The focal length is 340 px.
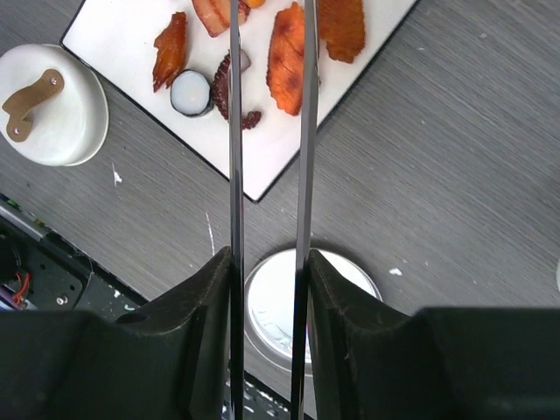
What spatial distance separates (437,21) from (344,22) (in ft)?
0.237

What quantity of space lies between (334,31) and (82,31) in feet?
0.674

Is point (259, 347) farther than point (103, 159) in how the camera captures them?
Yes

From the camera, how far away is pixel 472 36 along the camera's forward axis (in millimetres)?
249

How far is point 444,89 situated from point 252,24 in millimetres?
156

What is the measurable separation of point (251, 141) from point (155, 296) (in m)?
0.203

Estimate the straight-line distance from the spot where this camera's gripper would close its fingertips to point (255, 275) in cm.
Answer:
19.1

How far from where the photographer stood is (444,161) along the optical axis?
0.907 feet

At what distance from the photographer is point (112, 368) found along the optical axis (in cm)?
4.6

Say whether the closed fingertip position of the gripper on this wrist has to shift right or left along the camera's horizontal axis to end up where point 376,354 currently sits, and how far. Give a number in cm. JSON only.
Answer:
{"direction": "right", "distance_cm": 1.7}

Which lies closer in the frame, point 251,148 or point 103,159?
point 251,148

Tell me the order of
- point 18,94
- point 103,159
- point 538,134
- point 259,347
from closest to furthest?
point 538,134 < point 18,94 < point 103,159 < point 259,347

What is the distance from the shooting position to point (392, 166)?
11.22 inches

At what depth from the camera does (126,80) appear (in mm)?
289

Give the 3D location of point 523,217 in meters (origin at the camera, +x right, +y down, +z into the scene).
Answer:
(0.203, 0.003, 0.277)

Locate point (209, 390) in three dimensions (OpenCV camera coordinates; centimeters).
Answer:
(-1.8, 4.8, 9.4)

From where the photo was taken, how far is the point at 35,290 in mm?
387

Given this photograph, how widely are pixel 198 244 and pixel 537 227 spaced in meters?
0.298

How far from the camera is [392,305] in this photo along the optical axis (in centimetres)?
32.1

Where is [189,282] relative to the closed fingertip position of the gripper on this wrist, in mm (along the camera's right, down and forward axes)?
(-23, 3, -47)

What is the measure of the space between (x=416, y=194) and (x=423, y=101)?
0.075 metres

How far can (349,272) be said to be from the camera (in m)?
0.315

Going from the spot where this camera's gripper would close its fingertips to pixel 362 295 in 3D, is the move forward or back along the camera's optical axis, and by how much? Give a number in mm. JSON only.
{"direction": "back", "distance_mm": 58}

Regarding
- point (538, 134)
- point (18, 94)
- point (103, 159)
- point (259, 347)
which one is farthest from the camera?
point (259, 347)

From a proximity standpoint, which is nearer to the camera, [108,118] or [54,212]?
[108,118]

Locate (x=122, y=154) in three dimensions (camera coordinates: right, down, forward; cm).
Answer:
(-14.7, -5.7, 32.8)

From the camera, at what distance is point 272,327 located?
350 mm
